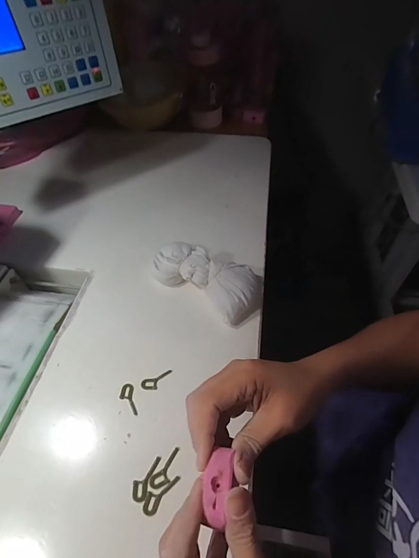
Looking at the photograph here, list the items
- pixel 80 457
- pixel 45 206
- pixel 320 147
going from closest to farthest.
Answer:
1. pixel 45 206
2. pixel 80 457
3. pixel 320 147

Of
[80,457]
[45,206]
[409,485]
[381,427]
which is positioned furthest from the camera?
[80,457]

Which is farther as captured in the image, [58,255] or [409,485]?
[58,255]

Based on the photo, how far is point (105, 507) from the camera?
0.673 meters

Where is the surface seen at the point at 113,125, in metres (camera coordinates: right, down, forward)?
(-0.226, -0.362, 0.747)

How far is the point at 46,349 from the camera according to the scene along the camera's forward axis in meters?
0.398

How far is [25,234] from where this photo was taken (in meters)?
0.537

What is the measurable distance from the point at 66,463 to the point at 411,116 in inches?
36.37

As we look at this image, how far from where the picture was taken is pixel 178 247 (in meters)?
0.460

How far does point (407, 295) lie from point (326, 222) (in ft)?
1.238

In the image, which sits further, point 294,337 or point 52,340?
point 294,337

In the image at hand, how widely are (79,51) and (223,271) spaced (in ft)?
1.135

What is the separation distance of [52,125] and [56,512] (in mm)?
798

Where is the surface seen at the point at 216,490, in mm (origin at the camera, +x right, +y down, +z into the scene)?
(5, 140, 211)

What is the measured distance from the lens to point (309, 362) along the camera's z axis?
28.7 centimetres

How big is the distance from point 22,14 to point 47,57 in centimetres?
4.5

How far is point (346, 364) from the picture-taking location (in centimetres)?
30.1

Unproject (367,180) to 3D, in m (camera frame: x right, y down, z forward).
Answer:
(0.501, -0.314, 1.009)

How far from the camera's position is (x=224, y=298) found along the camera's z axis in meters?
0.400

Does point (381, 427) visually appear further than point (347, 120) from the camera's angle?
No

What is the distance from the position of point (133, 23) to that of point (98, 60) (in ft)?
1.567

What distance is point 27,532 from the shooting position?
0.583 m

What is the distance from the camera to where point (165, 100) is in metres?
0.700
